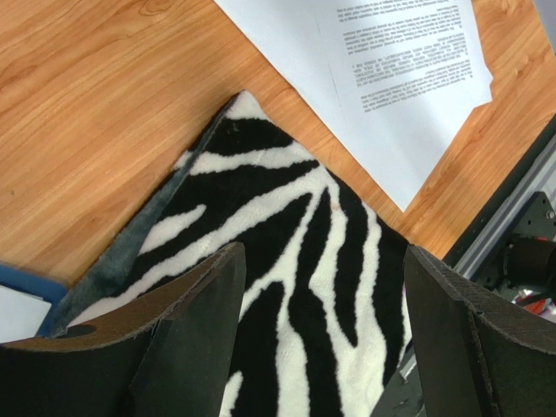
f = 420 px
- What's the straight distance from the spot at <241, 399> over to the zebra-striped cloth seen at <295, 190> (mm)? Return JSON.
- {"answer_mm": 156}
- i need the depth for the spot at <87, 245>
In mm, please. Return JSON.
- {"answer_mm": 307}
- What's the distance to the spot at <325, 153> from the camera position (mm)? Return JSON.
- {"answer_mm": 380}
- From where this photo was taken, how far away is the spot at <108, 245> (mm)? Return JSON.
- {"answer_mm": 312}
- What is the distance between the camera and the zebra-striped cloth seen at <295, 190> (mm)? Return JSON.
- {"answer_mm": 317}
- Check: the spot at <241, 399> nearer than 200 mm to camera? Return JSON.
- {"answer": false}
- How far is the spot at <272, 98> from the spot at <87, 245> (mm)? Return JSON.
- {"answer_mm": 182}
